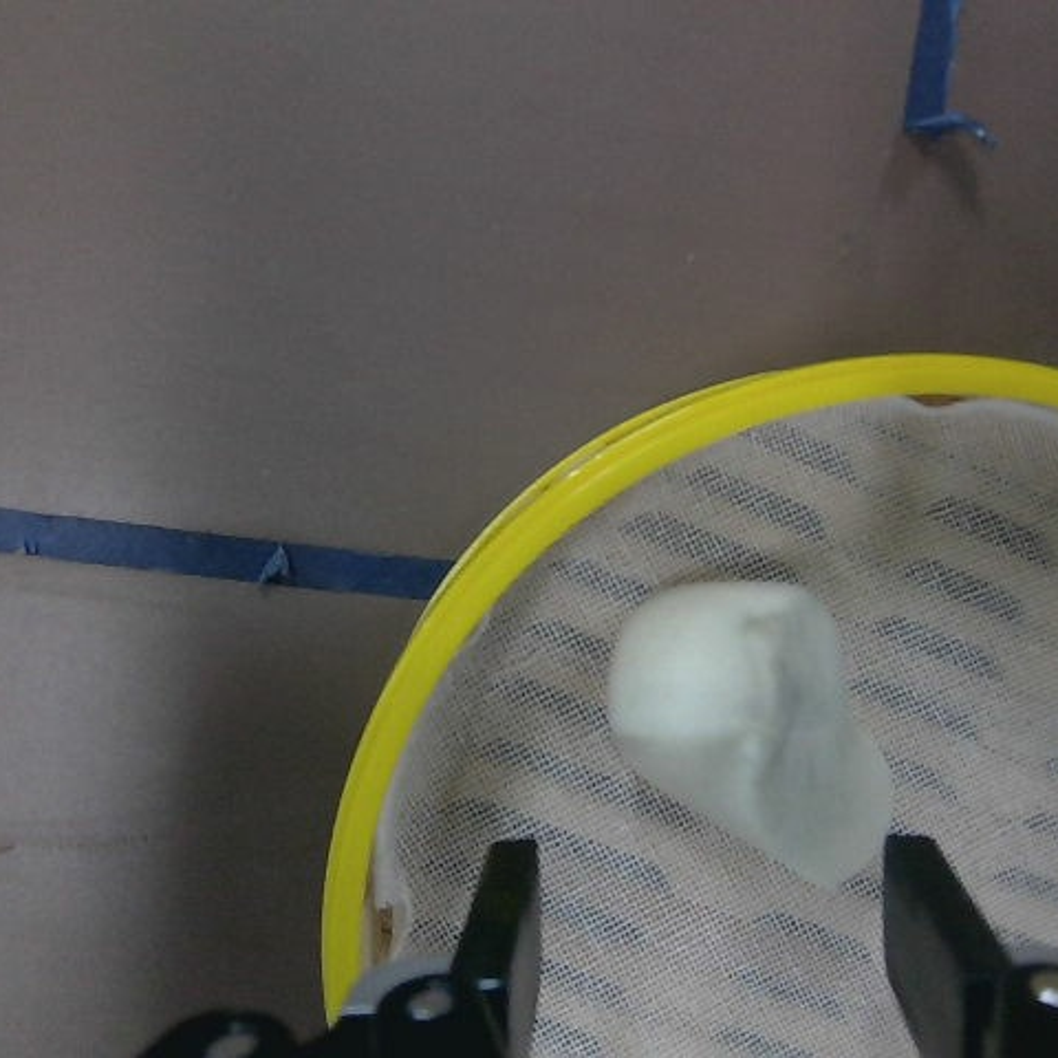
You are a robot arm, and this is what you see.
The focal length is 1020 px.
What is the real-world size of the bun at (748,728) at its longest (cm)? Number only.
6.7

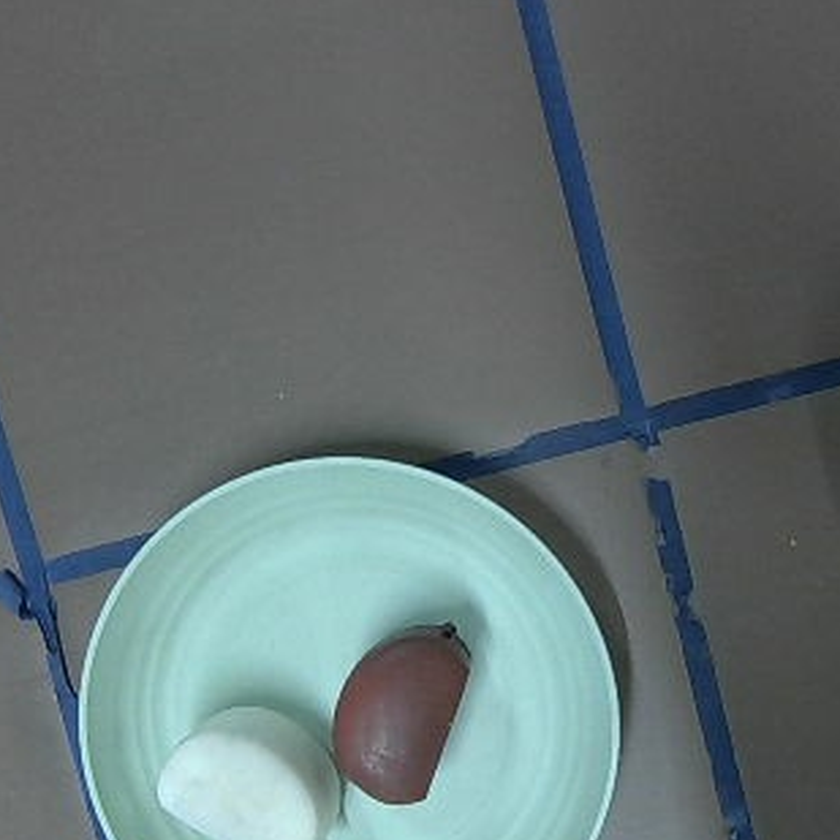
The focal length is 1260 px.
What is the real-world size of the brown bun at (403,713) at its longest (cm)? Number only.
6.4

